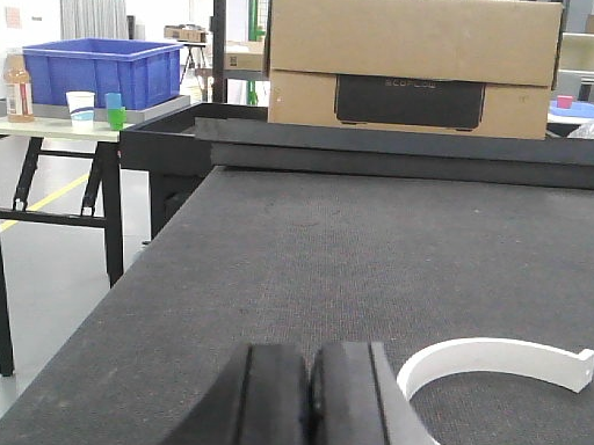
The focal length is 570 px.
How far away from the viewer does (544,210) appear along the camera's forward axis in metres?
0.83

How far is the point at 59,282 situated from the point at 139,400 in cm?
193.4

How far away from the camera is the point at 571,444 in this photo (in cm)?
35.4

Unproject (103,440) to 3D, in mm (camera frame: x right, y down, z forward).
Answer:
(-114, 129, 342)

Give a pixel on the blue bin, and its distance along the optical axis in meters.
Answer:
[103,70], 1.507 meters

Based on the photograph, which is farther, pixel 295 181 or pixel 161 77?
pixel 161 77

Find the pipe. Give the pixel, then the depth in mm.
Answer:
[498, 355], 424 mm

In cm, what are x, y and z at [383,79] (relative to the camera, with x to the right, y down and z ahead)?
(14.3, -23.7, 94.7)

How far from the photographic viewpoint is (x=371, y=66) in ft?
3.08

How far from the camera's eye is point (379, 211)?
2.596 feet

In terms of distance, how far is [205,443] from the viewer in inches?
3.20

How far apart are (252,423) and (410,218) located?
0.70m

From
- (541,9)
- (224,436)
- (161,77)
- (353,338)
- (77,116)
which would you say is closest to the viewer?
(224,436)

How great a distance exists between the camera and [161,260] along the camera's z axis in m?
0.60

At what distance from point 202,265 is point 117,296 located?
9.5 centimetres

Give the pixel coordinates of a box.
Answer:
(405,58)

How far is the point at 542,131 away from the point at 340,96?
34.2 centimetres

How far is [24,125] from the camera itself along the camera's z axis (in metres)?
1.44

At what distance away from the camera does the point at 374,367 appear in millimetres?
99

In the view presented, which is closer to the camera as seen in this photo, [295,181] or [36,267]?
[295,181]
